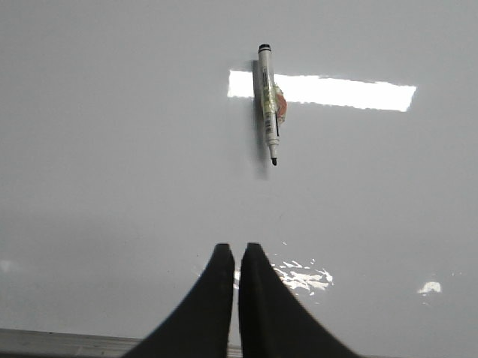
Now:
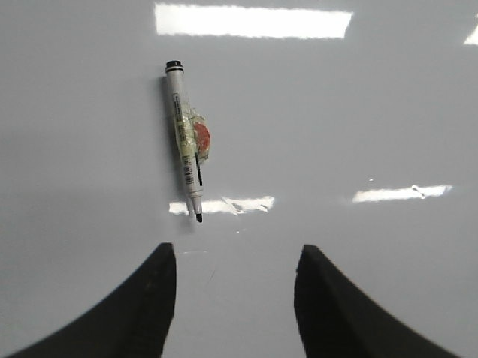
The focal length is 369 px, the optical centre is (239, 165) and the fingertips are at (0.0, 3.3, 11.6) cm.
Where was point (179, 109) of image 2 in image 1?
[266, 78]
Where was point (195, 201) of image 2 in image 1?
[272, 148]
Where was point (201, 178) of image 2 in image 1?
[278, 132]
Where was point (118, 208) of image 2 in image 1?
[210, 149]
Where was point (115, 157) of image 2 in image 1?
[212, 112]
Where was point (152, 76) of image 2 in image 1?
[246, 58]
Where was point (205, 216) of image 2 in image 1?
[279, 162]
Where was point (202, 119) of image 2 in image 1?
[282, 93]
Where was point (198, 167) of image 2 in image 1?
[276, 122]
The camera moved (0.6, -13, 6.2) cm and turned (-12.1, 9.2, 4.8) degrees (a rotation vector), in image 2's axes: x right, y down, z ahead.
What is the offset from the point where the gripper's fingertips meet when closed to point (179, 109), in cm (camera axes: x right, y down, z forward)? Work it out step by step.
Match in image 1: (266, 78)
Lens distortion: small
With the camera's turn undone = (266, 78) rotated by (12.1, -9.2, -4.8) degrees = (195, -10)
Disparity in y = -10 - 109 = -119 px
Pixels from centre = -10 - 165 = -175 px
Depth = (focal length * move down - pixels from centre * move ahead) / disparity = (369 * (-13) - (-175) * 6.2) / (-119) = (-4797 - (-1085)) / (-119) = -3712 / (-119) = 31.2 cm
Right of the camera = (x - centre x) * depth / focal length = (179 - 239) * 31.2 / 369 = -5.1 cm
Down from the camera = (y - centre y) * depth / focal length = (109 - 165) * 31.2 / 369 = -4.7 cm
Offset = (right, down, depth) - fingertips = (-5.1, -4.7, 31.2) - (0.0, 3.3, 11.6) = (-5.1, -8.0, 19.6) cm
Between the fingers? no
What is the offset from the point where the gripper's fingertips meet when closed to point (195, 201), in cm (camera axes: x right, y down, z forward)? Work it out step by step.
Match in image 1: (272, 148)
Lens distortion: small
With the camera's turn undone = (272, 148) rotated by (12.1, -9.2, -4.8) degrees = (208, 68)
Disparity in y = 68 - 201 = -133 px
Pixels from centre = 68 - 165 = -97 px
Depth = (focal length * move down - pixels from centre * move ahead) / disparity = (369 * (-13) - (-97) * 6.2) / (-133) = (-4797 - (-601.4)) / (-133) = -4195.6 / (-133) = 31.5 cm
Right of the camera = (x - centre x) * depth / focal length = (195 - 239) * 31.5 / 369 = -3.8 cm
Down from the camera = (y - centre y) * depth / focal length = (201 - 165) * 31.5 / 369 = 3.1 cm
Offset = (right, down, depth) - fingertips = (-3.8, 3.1, 31.5) - (0.0, 3.3, 11.6) = (-3.8, -0.2, 19.9) cm
Between the fingers? no
